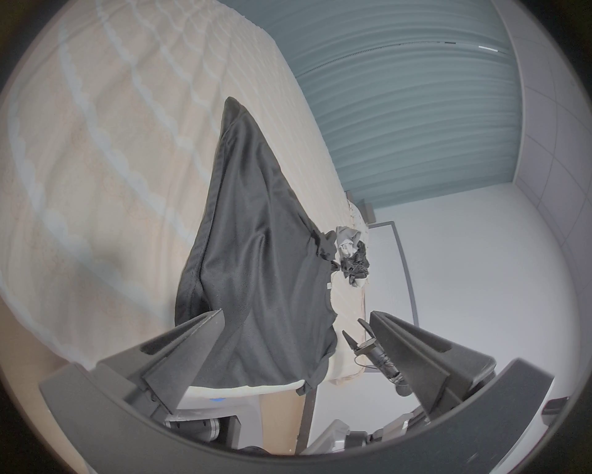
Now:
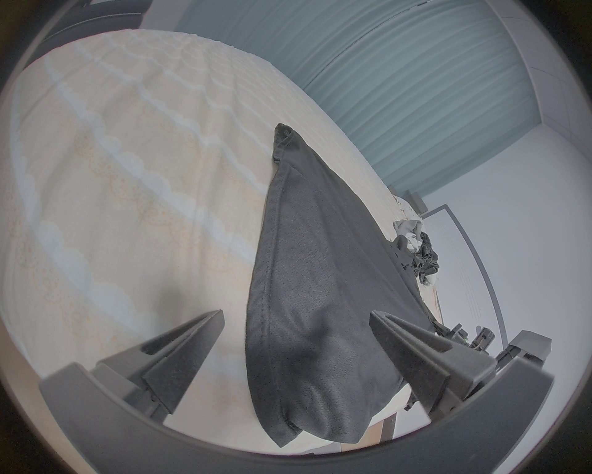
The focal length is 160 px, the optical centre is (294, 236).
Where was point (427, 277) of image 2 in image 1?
[357, 280]
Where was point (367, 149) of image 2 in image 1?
[337, 152]
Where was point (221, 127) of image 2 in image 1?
[196, 128]
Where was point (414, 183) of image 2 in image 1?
[371, 194]
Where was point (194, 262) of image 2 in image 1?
[162, 249]
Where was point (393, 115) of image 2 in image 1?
[372, 129]
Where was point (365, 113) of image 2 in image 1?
[347, 118]
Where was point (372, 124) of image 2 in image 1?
[349, 130]
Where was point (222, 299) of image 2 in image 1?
[177, 275]
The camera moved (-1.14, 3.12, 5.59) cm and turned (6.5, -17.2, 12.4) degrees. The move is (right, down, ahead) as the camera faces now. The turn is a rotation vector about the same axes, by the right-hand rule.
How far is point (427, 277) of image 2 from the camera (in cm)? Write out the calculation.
In image 1: (357, 280)
Lens distortion: too large to triangulate
Estimated depth ≈ 69.6 cm
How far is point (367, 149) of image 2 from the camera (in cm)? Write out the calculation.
In image 1: (337, 152)
Lens distortion: too large to triangulate
Estimated depth ≈ 136.8 cm
